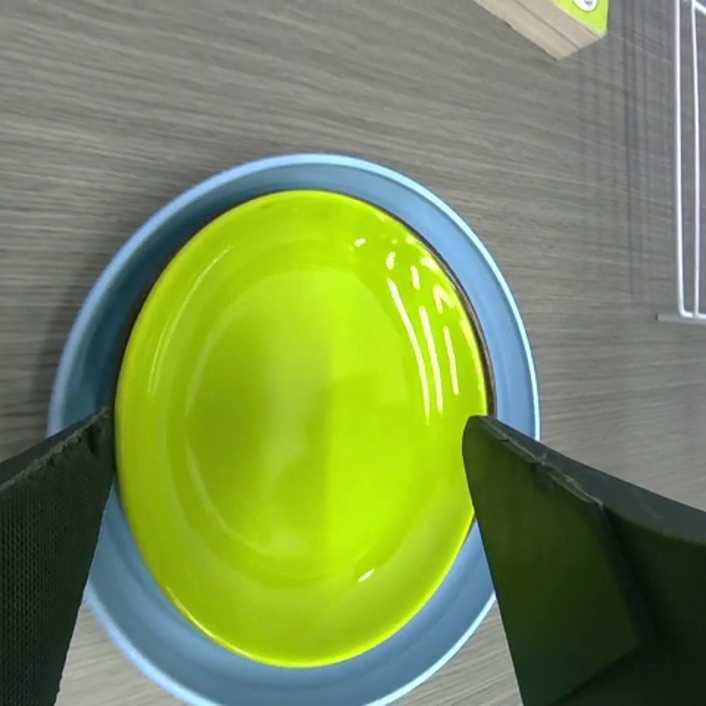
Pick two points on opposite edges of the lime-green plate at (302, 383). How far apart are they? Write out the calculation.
True span ≈ 14.7 cm
Edges: (261, 661), (336, 195)
Span in pixels = √((336 - 261)² + (661 - 195)²) = 472 px
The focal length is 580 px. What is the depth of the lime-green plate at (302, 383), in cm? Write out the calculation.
Depth = focal length × true span / span in pixels = 580 × 14.7 / 472 = 18.1 cm
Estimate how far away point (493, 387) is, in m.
0.243
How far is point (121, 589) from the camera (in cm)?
16.7
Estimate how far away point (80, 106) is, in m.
0.188
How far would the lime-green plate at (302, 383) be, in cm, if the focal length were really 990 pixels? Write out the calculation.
Depth = focal length × true span / span in pixels = 990 × 14.7 / 472 = 30.8 cm
